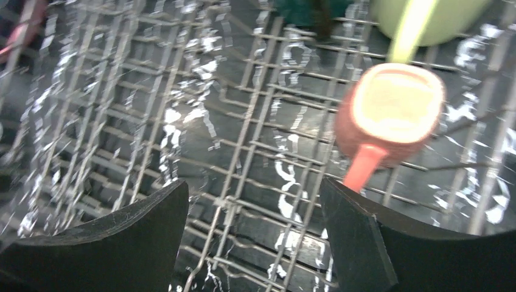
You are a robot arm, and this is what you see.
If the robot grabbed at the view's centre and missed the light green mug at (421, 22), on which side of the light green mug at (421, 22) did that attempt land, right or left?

left

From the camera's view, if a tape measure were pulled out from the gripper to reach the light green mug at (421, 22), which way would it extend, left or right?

right

